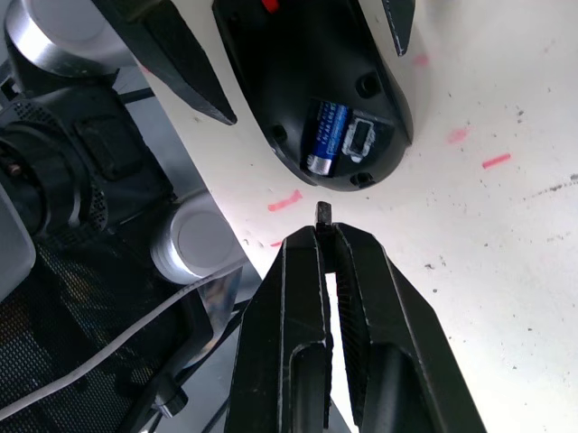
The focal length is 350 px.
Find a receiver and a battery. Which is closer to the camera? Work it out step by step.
Receiver: pixel (322, 213), depth ≈ 10.0 cm
Battery: pixel (324, 138), depth ≈ 14.4 cm
Compare the depths: 10.0 < 14.4
Answer: receiver
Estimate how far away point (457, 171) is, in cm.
15.3
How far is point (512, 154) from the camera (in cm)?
14.4
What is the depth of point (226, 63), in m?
0.164
